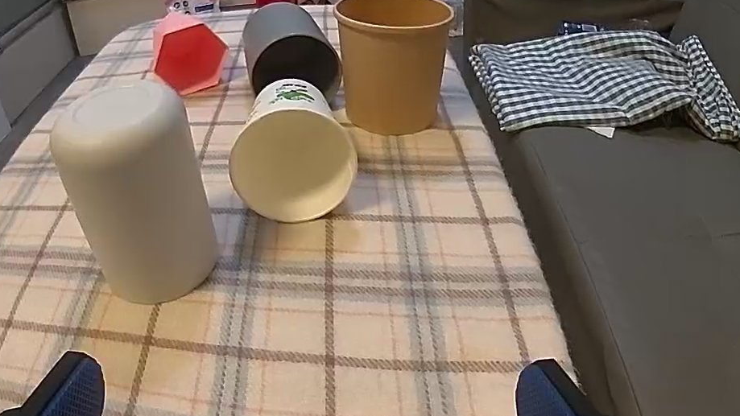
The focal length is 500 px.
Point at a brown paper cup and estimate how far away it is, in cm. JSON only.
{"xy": [390, 32], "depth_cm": 30.4}
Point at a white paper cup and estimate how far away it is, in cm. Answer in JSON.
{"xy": [292, 166], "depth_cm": 28.5}
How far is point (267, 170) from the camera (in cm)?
28.3
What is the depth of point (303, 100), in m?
0.281
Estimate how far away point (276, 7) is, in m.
0.410
